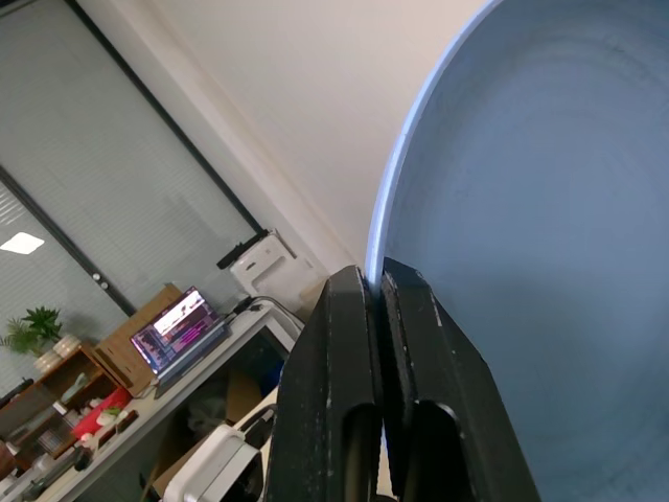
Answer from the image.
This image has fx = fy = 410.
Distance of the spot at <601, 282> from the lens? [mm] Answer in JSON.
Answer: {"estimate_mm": 140}
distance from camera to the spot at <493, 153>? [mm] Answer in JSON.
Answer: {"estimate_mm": 125}
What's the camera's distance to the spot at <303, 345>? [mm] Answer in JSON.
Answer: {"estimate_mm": 69}
